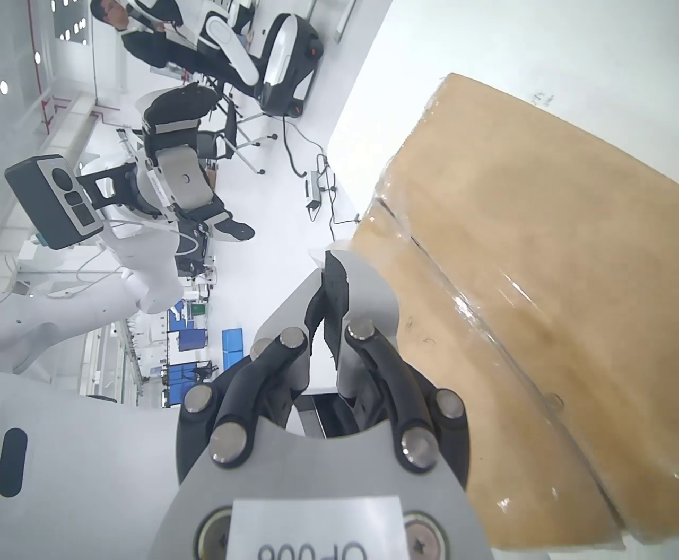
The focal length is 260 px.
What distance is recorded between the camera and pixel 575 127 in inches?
5.25

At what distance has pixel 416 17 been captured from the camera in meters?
0.42

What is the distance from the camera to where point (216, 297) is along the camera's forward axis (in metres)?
4.71

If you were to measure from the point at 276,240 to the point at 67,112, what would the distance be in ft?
20.20

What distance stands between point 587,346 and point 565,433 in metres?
0.05

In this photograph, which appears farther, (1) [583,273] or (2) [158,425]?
(2) [158,425]

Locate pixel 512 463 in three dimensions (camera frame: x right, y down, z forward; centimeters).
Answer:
(12.4, 13.0, 15.8)

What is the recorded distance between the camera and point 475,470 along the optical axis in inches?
6.97

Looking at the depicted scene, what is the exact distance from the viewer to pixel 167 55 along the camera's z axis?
5.888 feet

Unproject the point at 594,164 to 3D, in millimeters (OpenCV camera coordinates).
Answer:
(147, -59, 126)

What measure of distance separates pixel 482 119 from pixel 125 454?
54.2cm

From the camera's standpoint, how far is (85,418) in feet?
1.01

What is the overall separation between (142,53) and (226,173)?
2.38 m

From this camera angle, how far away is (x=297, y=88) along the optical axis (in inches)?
76.98

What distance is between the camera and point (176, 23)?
5.022 feet

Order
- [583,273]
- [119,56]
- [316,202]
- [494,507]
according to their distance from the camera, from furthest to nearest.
[119,56] → [316,202] → [494,507] → [583,273]

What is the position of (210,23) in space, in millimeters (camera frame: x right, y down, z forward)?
(-784, -1639, 1555)

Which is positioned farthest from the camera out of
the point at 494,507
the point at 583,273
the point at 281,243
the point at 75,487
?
the point at 281,243

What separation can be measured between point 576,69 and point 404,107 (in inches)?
10.43

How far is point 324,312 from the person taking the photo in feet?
0.37

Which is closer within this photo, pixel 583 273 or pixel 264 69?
pixel 583 273

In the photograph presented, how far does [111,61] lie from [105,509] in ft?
22.57

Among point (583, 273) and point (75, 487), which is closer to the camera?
point (583, 273)
